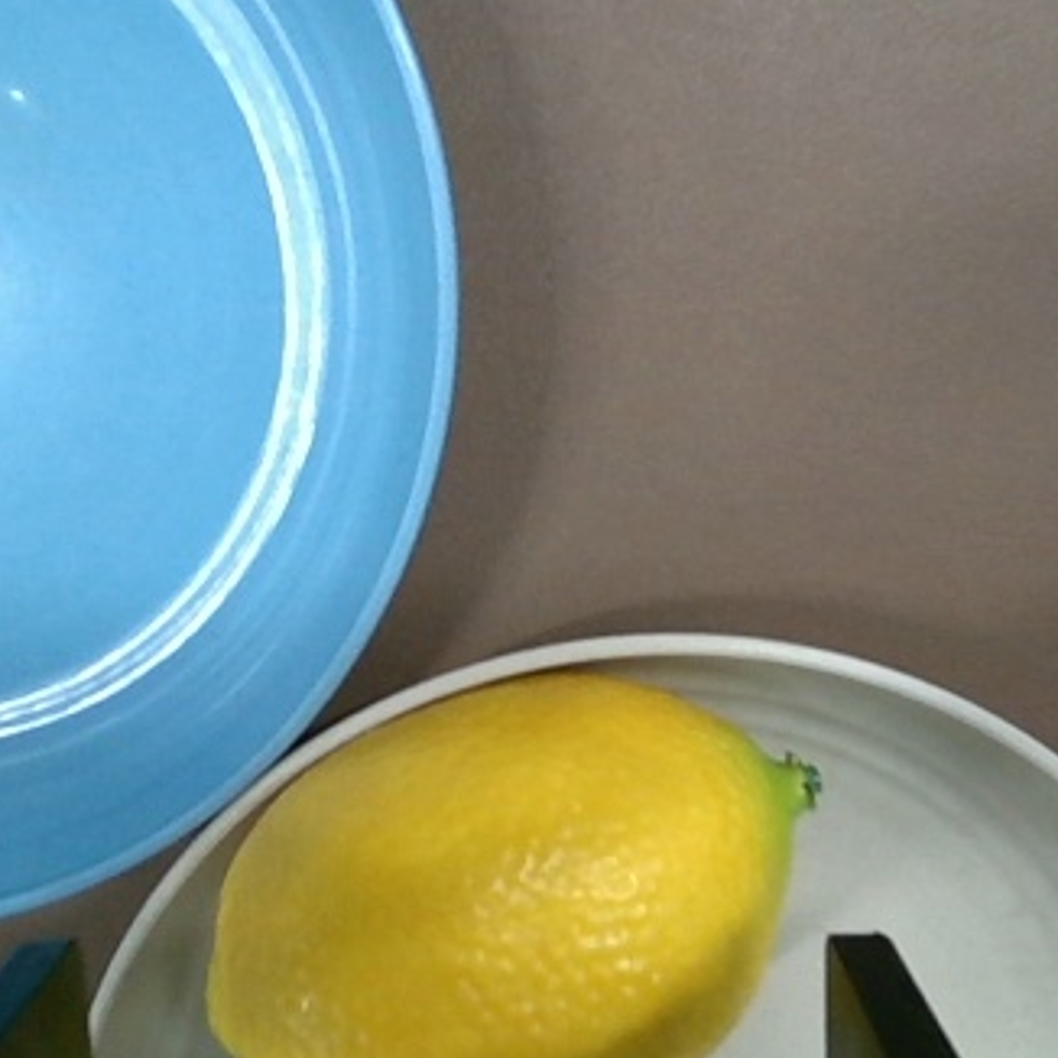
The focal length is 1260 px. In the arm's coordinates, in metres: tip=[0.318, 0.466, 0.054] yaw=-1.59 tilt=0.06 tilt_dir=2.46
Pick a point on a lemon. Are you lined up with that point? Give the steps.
Lemon: at (494, 923)
Where the gripper would land: (460, 955)
Offset right in the image ≈ 0.006 m
Offset up in the image ≈ 0.007 m
Image right, in the arm's axes = (cos(yaw), sin(yaw)) = (cos(-1.59), sin(-1.59)) = (-0.019, -1.000)
Image up, in the arm's axes = (-sin(yaw), cos(yaw)) = (1.000, -0.019)
Move = offset right × image right + offset up × image up = 0.006 × (-0.019, -1.000) + 0.007 × (1.000, -0.019) = (0.007, -0.006) m
Goal = tip + move = (0.318, 0.466) + (0.007, -0.006) = (0.325, 0.460) m
Distance to move = √(0.007² + (-0.006)²) = 0.009 m
Lined up (within 0.02 m)? 0.009 < 0.02, so yes
